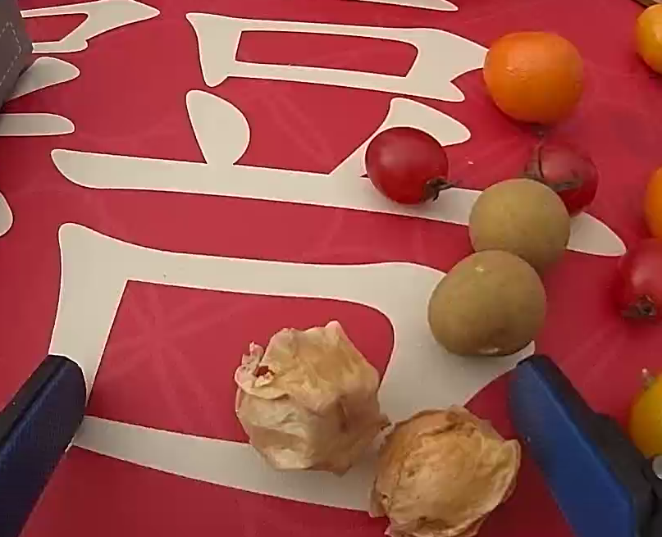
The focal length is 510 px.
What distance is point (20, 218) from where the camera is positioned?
0.440ft

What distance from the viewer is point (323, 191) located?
145mm

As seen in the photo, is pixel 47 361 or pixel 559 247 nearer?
pixel 47 361

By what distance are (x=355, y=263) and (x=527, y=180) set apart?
51mm

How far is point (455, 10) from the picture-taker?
203 mm

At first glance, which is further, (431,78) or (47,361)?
(431,78)

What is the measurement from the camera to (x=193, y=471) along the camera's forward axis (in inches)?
4.10

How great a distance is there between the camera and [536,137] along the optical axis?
0.16 metres

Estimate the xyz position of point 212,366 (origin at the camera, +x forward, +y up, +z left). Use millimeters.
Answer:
(117, -24, 28)

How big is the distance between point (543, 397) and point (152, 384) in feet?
0.29

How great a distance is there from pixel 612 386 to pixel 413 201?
0.08 m

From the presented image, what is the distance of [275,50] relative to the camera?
7.04 inches

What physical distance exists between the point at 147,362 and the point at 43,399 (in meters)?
0.03

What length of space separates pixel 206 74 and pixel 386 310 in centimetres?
11.0

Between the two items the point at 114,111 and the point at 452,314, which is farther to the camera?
the point at 114,111

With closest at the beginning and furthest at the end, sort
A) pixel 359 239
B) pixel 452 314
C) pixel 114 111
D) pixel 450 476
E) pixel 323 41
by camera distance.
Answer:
pixel 450 476 → pixel 452 314 → pixel 359 239 → pixel 114 111 → pixel 323 41

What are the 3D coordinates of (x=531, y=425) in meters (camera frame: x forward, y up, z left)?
(0.101, -0.035, -0.044)

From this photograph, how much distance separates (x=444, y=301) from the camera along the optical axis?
4.45 inches

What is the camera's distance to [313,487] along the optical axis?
105mm

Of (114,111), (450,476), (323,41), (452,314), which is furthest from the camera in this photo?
(323,41)

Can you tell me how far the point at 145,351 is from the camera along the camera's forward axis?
0.12m

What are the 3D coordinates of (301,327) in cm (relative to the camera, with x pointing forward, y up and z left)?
(12.4, -1.5, 0.7)

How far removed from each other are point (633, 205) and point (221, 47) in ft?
0.54
